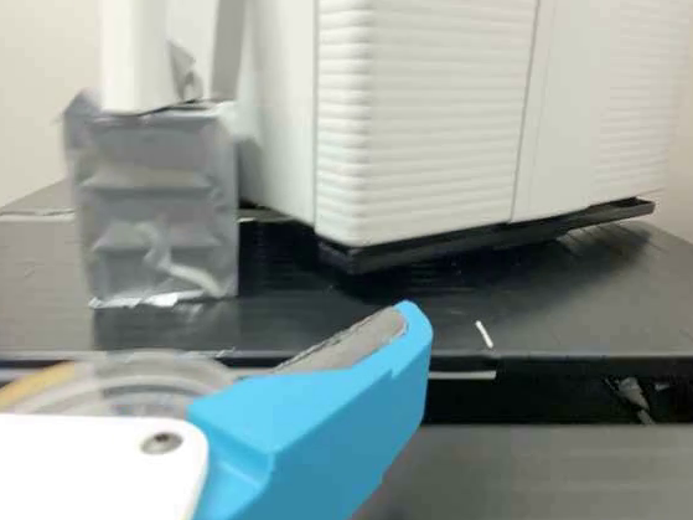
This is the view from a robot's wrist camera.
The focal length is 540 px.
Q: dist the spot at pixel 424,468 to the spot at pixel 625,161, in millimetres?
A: They're about 329 millimetres apart.
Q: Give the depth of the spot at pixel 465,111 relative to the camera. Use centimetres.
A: Roughly 31.2 centimetres.
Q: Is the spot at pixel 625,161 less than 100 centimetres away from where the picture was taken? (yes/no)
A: yes
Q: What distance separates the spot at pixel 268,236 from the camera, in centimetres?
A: 45.6 centimetres or so.
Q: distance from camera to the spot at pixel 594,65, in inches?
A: I'd say 14.2 inches.
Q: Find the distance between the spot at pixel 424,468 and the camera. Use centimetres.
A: The spot at pixel 424,468 sits about 18.7 centimetres away.
